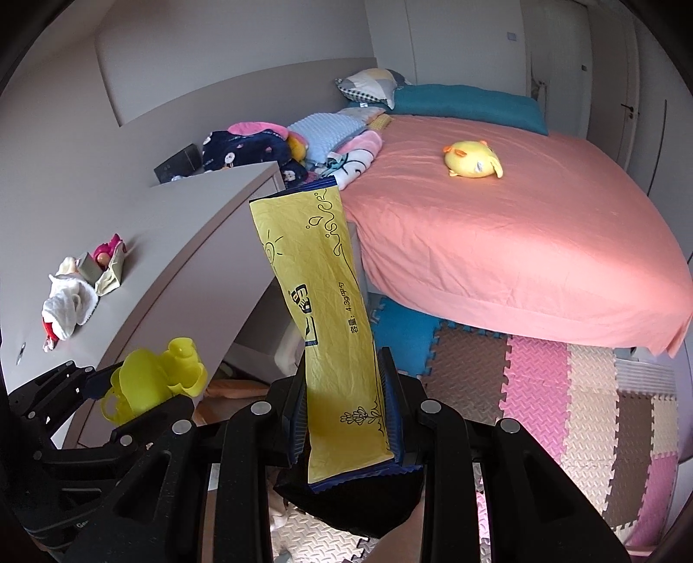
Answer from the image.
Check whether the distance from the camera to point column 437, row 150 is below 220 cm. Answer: yes
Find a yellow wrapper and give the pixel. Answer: column 321, row 286
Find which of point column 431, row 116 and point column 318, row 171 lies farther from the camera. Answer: Point column 431, row 116 is deeper.
